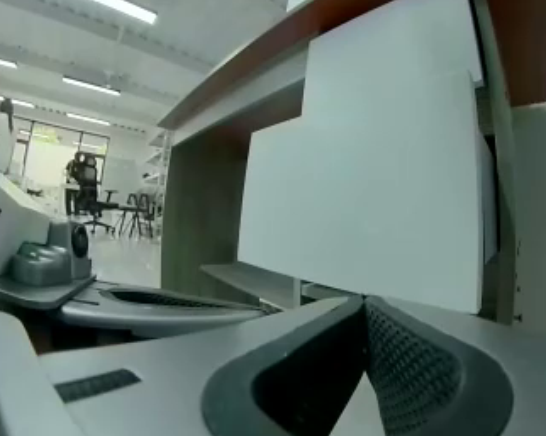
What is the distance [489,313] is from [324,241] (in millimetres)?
134

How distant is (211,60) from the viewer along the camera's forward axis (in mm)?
3675

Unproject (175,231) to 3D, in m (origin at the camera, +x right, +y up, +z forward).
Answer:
(-0.296, -0.044, 0.817)

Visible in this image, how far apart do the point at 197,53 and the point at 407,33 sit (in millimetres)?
4268

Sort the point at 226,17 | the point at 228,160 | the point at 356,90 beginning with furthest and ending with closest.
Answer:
the point at 226,17 > the point at 228,160 > the point at 356,90

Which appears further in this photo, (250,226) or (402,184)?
(250,226)

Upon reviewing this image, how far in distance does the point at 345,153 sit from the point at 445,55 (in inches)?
4.69

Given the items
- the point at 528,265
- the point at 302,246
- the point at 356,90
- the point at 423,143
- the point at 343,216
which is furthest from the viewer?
the point at 528,265

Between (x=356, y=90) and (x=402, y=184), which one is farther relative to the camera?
(x=356, y=90)

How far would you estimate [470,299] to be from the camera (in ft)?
0.287

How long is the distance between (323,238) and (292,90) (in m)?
0.253

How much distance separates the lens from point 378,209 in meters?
0.126

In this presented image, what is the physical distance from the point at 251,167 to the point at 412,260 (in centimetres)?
16.4

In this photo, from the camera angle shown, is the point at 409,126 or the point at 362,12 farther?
the point at 362,12

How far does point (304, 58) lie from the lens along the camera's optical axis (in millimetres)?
300

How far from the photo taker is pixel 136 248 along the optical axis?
12.354ft

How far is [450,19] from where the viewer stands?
13.1cm

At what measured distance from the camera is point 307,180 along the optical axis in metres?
0.172

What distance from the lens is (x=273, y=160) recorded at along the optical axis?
206 mm

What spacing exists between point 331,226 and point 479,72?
0.497 ft

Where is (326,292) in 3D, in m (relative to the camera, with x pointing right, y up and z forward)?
(0.051, -0.077, 0.257)

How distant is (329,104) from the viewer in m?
0.238

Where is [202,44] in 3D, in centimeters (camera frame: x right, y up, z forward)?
(-116.5, 237.2, 330.8)
